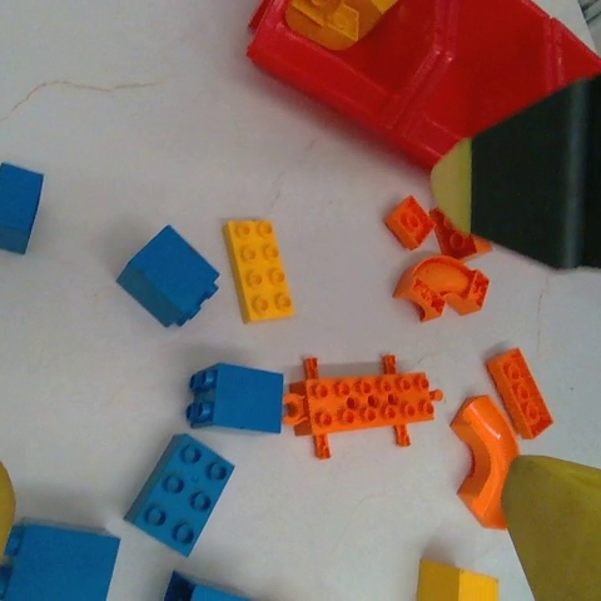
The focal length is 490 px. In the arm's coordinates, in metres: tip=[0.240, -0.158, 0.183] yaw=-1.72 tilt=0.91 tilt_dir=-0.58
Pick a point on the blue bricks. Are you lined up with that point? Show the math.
Blue bricks: at (169, 276)
Where the gripper would land if lowered straight down: (91, 482)
Gap right in the image: about 0.023 m
Gap up in the image: about 0.097 m
Image right, in the arm's axes = (cos(yaw), sin(yaw)) = (cos(-1.72), sin(-1.72)) = (-0.149, -0.989)
Image up, in the arm's axes = (-sin(yaw), cos(yaw)) = (0.989, -0.149)
Move = gap right * image right + gap up * image up = 0.023 * (-0.149, -0.989) + 0.097 * (0.989, -0.149) = (0.093, -0.037) m
Goal = tip + move = (0.240, -0.158) + (0.093, -0.037) = (0.333, -0.195) m
Length of the move = sqrt(0.093^2 + (-0.037)^2) = 0.100 m
Lined up (within 0.02 m)? 0.100 >= 0.02, so no
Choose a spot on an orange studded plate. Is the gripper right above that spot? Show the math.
Orange studded plate: at (362, 403)
Where the gripper would land if lowered straight down: (91, 482)
Gap right in the image: about 0.151 m
Gap up in the image: about 0.042 m
Image right, in the arm's axes = (cos(yaw), sin(yaw)) = (cos(-1.72), sin(-1.72)) = (-0.149, -0.989)
Image up, in the arm's axes = (-sin(yaw), cos(yaw)) = (0.989, -0.149)
Move = gap right * image right + gap up * image up = 0.151 * (-0.149, -0.989) + 0.042 * (0.989, -0.149) = (0.019, -0.156) m
Goal = tip + move = (0.240, -0.158) + (0.019, -0.156) = (0.259, -0.314) m
Length of the move = sqrt(0.019^2 + (-0.156)^2) = 0.157 m
Lined up (within 0.02 m)? 0.157 >= 0.02, so no
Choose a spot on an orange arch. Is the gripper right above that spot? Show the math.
Orange arch: at (483, 453)
Where the gripper would land if lowered straight down: (91, 482)
Gap right in the image: about 0.259 m
Gap up in the image: about 0.015 m
Image right, in the arm's axes = (cos(yaw), sin(yaw)) = (cos(-1.72), sin(-1.72)) = (-0.149, -0.989)
Image up, in the arm's axes = (-sin(yaw), cos(yaw)) = (0.989, -0.149)
Move = gap right * image right + gap up * image up = 0.259 * (-0.149, -0.989) + 0.015 * (0.989, -0.149) = (-0.024, -0.258) m
Goal = tip + move = (0.240, -0.158) + (-0.024, -0.258) = (0.216, -0.416) m
Length of the move = sqrt((-0.024)^2 + (-0.258)^2) = 0.259 m
Lined up (within 0.02 m)? 0.259 >= 0.02, so no
